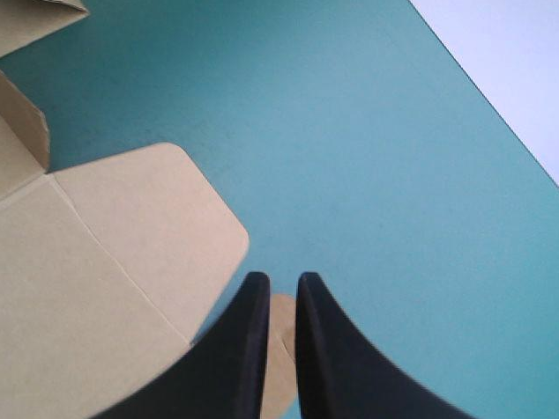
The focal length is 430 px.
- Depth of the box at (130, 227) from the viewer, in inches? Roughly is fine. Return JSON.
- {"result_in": 14}
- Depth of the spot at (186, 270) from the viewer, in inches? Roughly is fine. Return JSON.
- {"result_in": 15}
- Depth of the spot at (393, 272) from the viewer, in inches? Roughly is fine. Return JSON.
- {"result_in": 17}
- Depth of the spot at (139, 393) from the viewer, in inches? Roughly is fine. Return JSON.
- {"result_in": 3}
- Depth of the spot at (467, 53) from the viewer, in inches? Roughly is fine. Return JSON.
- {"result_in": 20}
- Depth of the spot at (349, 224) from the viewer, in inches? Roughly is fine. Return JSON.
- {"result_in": 17}
